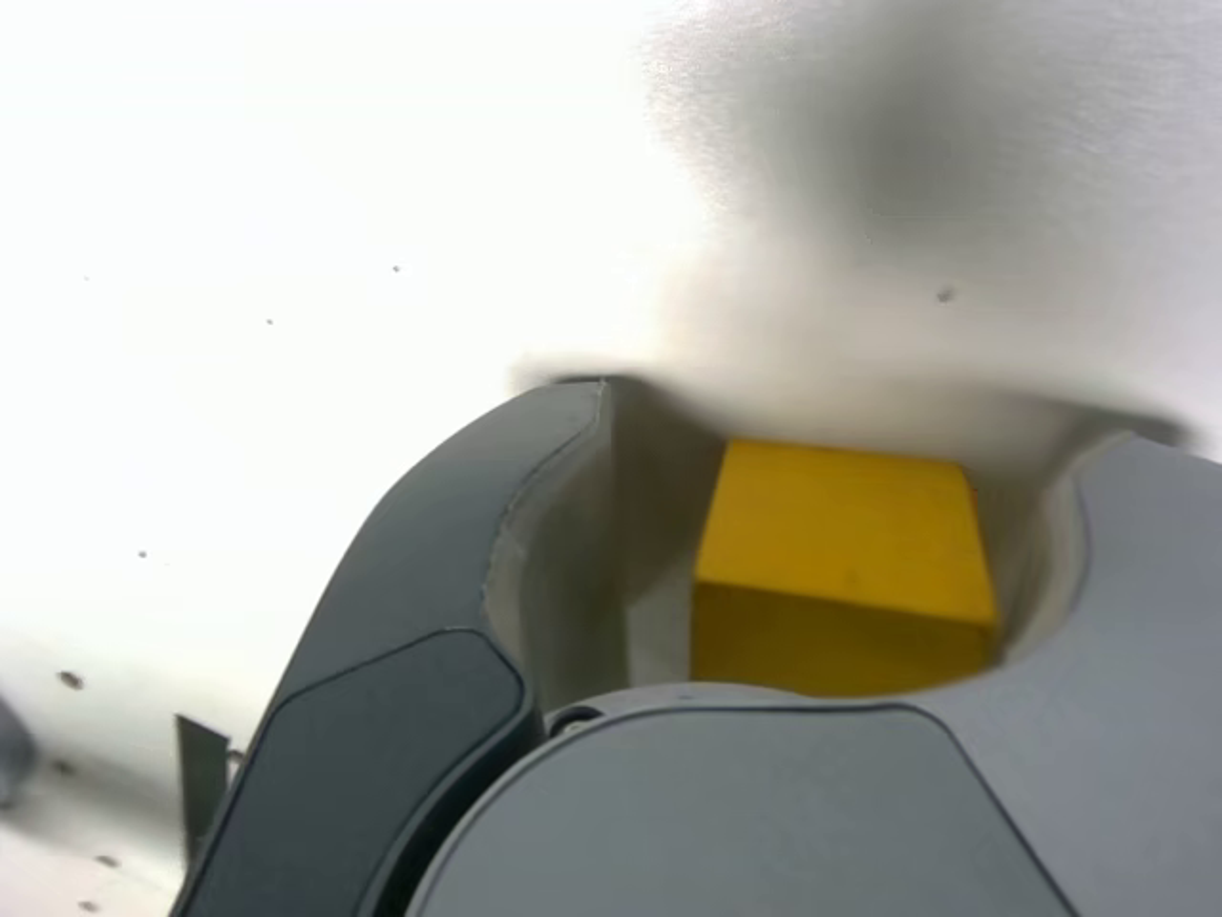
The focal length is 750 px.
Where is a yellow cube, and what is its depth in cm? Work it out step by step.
Pixel: (842, 574)
Edges: (699, 560), (990, 588)
Size in pixels = √((990 − 699)² + (588 − 560)²) = 292 px
Physical size ≈ 4.0 cm
Depth = focal length × physical size ÷ size in pixels = 750 × 4.0 ÷ 292 = 10.3 cm
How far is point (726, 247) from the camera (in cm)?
11.9
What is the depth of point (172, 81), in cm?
12.9
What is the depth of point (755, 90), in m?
0.106
